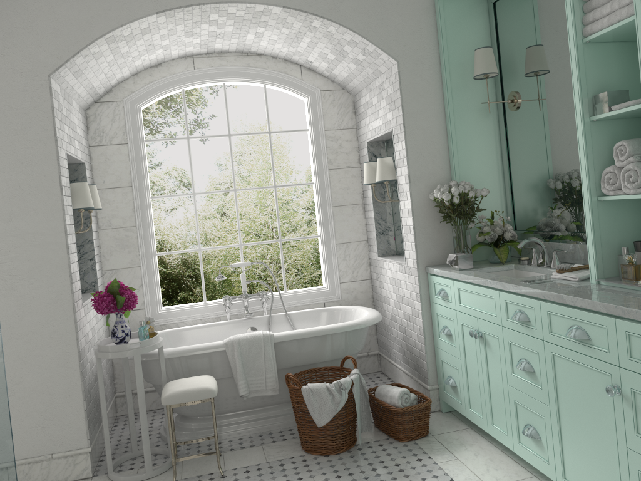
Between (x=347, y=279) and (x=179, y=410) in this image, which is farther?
(x=347, y=279)

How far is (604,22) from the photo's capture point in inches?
107

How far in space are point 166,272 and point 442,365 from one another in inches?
269

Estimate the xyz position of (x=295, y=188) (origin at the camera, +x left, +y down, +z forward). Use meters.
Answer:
(0.48, -0.54, 10.51)

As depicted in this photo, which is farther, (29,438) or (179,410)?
(179,410)

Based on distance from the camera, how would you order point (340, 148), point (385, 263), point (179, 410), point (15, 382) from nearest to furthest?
1. point (15, 382)
2. point (179, 410)
3. point (385, 263)
4. point (340, 148)

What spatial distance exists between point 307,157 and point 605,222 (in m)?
7.95

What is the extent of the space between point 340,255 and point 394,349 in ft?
3.38

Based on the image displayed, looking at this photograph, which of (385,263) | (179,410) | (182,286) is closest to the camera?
(179,410)

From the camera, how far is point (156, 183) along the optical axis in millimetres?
9956

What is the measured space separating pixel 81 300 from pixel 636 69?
12.5 feet

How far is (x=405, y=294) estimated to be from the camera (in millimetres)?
4613

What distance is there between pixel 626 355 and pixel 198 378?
2.63 meters

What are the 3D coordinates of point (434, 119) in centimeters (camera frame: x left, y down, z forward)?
(-90, -77, 436)

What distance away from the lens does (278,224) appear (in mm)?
5329

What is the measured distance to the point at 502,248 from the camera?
4007 mm

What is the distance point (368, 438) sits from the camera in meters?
3.99

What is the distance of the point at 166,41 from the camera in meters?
4.53

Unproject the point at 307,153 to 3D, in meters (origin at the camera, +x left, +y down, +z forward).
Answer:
(0.24, -1.21, 10.57)

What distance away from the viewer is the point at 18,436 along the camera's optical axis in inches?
145

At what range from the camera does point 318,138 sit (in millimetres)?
5391

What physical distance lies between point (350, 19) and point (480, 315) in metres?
2.37

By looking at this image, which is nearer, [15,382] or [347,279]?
[15,382]
